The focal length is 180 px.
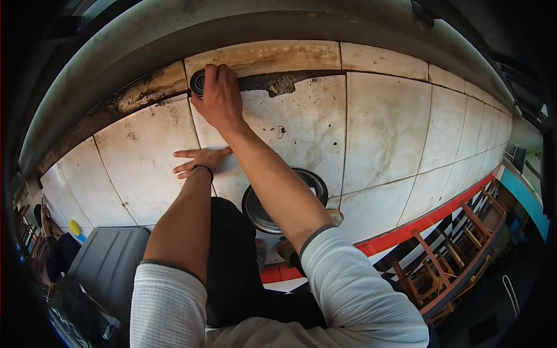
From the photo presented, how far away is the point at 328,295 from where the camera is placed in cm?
19.7

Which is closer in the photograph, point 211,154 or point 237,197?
point 211,154

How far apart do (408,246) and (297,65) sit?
234.6 centimetres

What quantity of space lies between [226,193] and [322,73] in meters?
0.43

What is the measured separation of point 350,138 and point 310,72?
0.724ft

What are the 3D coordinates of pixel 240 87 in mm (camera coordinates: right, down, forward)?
(-98, -207, 387)

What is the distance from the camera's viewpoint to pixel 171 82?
1.146 ft

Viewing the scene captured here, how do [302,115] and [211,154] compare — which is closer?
[211,154]

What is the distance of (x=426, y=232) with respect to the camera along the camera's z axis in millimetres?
1226

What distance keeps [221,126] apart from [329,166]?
34.2 cm

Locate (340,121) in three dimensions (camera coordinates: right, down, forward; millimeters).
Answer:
(164, -144, 461)

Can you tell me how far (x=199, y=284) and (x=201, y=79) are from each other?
35.5 centimetres

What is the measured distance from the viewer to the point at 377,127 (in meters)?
0.49

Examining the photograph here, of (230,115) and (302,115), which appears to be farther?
(302,115)

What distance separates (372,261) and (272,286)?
76.0cm

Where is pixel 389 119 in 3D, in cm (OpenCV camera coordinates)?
(34.5, -17.2, 47.8)

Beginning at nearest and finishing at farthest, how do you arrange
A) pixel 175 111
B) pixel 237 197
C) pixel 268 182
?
pixel 268 182, pixel 175 111, pixel 237 197

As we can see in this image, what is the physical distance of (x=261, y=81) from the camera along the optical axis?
39.0 cm

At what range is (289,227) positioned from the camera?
27.5cm

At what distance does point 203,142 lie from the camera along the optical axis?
431 mm

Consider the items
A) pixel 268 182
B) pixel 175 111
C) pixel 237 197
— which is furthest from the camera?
pixel 237 197

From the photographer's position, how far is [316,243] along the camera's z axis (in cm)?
23.7

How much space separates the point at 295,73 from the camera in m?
0.39
